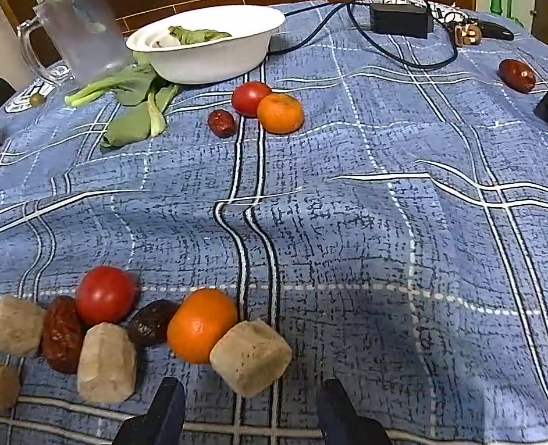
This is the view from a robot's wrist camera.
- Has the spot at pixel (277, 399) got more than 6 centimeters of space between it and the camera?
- Yes.
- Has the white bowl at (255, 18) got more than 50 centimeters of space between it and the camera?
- No.
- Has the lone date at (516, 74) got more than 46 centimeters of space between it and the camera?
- No.
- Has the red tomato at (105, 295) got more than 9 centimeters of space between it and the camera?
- Yes.
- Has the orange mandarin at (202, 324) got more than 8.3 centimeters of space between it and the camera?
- Yes.
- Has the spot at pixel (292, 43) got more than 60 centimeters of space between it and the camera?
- No.
